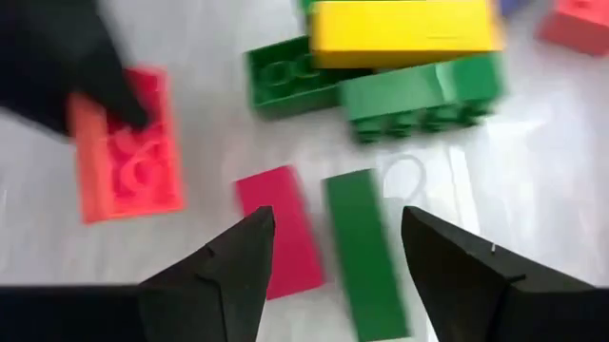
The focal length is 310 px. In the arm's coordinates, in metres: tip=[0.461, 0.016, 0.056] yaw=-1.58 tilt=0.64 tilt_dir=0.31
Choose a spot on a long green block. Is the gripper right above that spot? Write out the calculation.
Long green block: at (366, 252)
Spot straight below the gripper: (344, 229)
Gap right in the picture ≈ 0.010 m
Gap up in the picture ≈ -0.010 m
Picture right, in the arm's axes = (cos(yaw), sin(yaw)) = (cos(-1.58), sin(-1.58)) = (-0.009, -1.000)
Picture up, in the arm's axes = (-sin(yaw), cos(yaw)) = (1.000, -0.009)
Move = gap right · picture right + gap up · picture up = 0.010 · (-0.009, -1.000) + (-0.010) · (1.000, -0.009) = (-0.010, -0.010) m
Target = tip + move = (0.461, 0.016) + (-0.010, -0.010) = (0.451, 0.006) m
Distance to move = √((-0.010)² + (-0.010)²) = 0.014 m
Lined up (within 0.02 m)? 0.014 < 0.02, so yes
